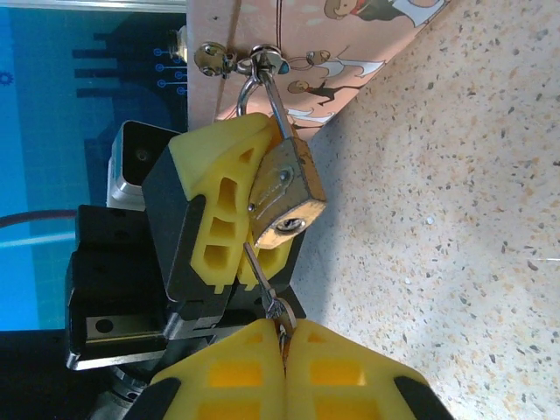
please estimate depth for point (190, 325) 12.8cm
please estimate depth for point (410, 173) 17.5cm
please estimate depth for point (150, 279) 14.4cm
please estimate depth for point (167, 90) 75.3cm
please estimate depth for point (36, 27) 69.7cm
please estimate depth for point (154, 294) 14.1cm
